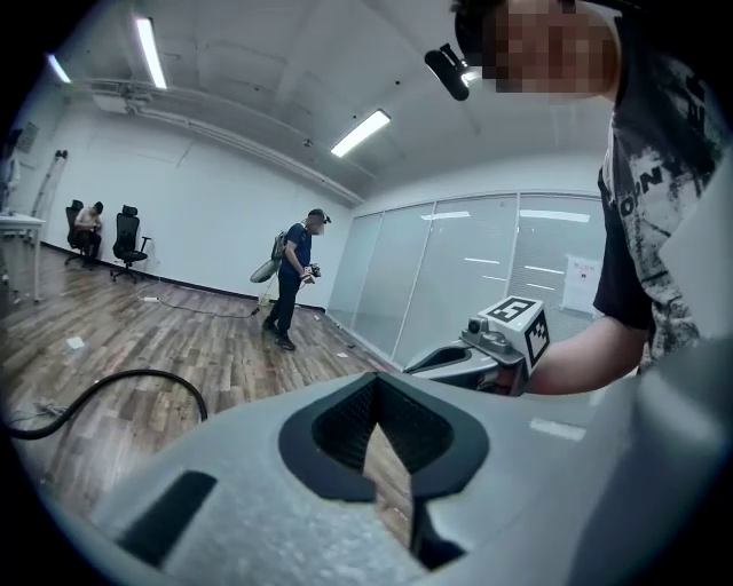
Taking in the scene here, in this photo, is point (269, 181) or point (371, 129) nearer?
point (371, 129)

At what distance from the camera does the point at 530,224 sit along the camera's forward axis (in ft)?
4.335

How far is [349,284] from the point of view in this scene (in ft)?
11.357

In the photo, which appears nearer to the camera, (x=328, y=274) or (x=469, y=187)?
(x=469, y=187)

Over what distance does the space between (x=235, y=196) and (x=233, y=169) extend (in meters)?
0.542

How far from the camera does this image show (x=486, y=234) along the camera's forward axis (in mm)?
1686

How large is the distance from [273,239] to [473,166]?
3.658 meters

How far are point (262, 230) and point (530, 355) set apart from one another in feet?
12.762

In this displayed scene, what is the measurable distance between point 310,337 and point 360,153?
3.746 meters

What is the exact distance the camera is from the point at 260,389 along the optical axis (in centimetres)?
105.2

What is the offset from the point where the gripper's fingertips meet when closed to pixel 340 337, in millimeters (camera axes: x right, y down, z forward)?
(-534, 718, 2641)

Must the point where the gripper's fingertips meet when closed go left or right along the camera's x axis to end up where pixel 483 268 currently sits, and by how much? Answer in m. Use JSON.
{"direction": "right", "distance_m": 1.163}

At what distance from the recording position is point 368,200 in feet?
11.789

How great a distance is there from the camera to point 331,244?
12.767ft

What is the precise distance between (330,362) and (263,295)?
2.213m

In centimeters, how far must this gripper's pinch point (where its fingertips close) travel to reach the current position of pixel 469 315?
188.3

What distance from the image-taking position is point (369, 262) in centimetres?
312.4

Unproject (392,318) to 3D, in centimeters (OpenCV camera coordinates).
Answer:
(27.7, 41.7, 247.0)

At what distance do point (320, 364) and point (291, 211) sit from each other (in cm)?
310.2

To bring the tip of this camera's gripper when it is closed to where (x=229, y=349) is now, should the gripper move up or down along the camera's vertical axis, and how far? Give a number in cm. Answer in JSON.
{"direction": "down", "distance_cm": 52.2}

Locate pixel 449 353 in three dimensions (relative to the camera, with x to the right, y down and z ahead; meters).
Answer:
(0.099, 0.082, 0.208)

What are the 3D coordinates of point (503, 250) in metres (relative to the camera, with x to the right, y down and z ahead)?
(1.337, -0.409, 1.524)

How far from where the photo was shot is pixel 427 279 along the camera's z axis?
2162mm

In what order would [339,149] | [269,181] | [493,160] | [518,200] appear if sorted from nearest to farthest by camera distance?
[518,200]
[493,160]
[339,149]
[269,181]

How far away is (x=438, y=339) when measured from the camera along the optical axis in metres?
1.900

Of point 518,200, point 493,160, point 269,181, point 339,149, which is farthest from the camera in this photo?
point 269,181

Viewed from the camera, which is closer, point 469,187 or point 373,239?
point 469,187
